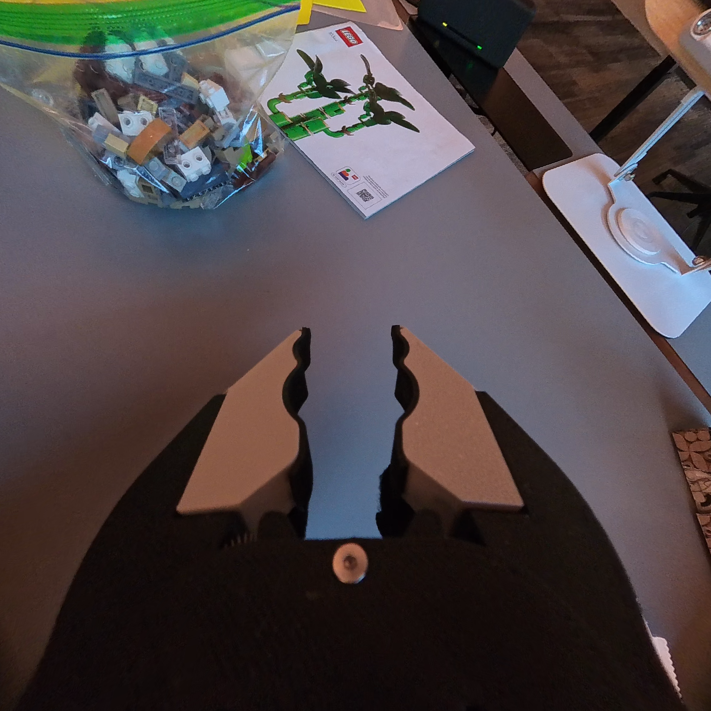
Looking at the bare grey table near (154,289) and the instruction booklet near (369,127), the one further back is the instruction booklet.
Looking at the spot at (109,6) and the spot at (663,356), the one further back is the spot at (663,356).
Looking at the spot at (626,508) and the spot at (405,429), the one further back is the spot at (626,508).
